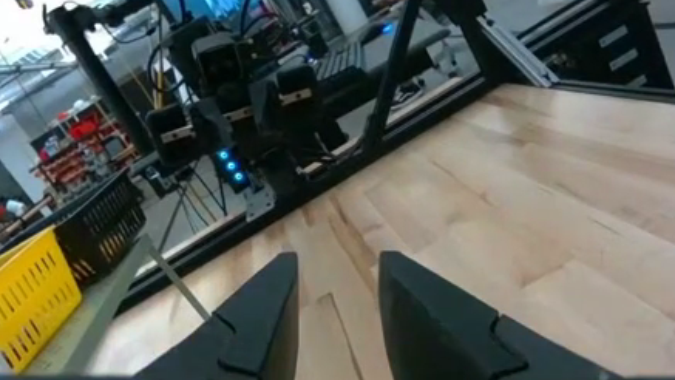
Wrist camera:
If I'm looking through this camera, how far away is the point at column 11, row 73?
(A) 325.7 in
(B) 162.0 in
B
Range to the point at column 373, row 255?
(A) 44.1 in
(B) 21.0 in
B
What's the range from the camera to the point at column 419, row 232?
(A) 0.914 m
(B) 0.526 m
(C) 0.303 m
B
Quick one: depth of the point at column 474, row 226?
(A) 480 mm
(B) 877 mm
A
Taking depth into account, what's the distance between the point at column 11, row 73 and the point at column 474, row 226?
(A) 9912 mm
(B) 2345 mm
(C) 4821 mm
C
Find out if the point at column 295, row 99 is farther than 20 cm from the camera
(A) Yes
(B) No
A
